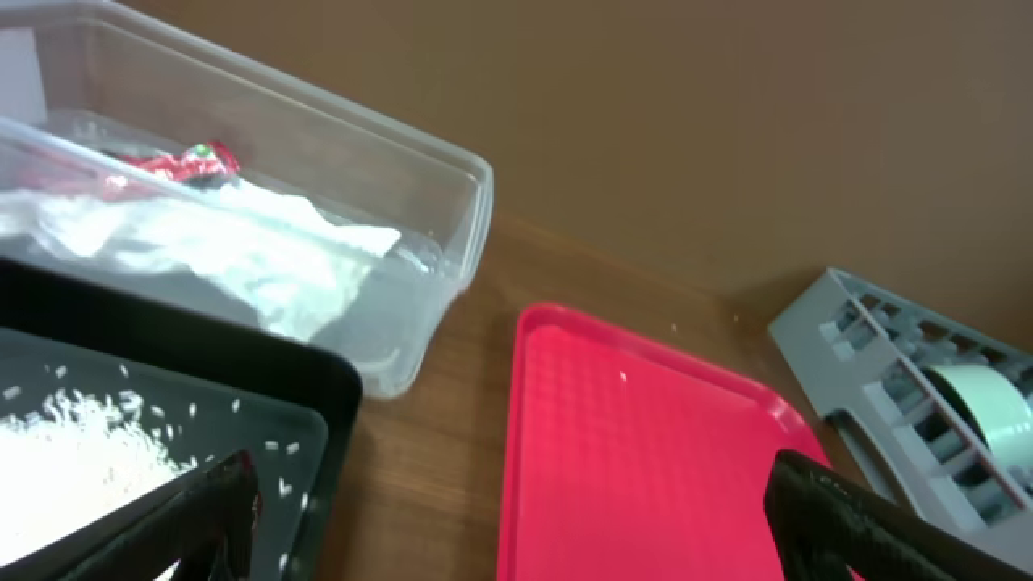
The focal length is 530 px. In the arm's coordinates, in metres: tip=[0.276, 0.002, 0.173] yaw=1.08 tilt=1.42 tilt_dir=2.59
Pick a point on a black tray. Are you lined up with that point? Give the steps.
Black tray: pixel (81, 328)
Going straight down, the gripper lands: below the picture
Gap right in the picture ~ -0.172 m
Gap up in the picture ~ 0.150 m
Picture right, in the arm's axes = (cos(yaw), sin(yaw)) = (cos(1.08), sin(1.08)) = (0.471, 0.882)
Picture up, in the arm's axes = (-sin(yaw), cos(yaw)) = (-0.882, 0.471)
Move = gap right * picture right + gap up * picture up = -0.172 * (0.471, 0.882) + 0.150 * (-0.882, 0.471) = (-0.213, -0.081) m
Goal = tip + move = (0.276, 0.002) + (-0.213, -0.081) = (0.063, -0.079) m
Distance to move = sqrt((-0.213)**2 + (-0.081)**2) = 0.228 m
Lined up (within 0.02 m)? 0.228 >= 0.02, so no
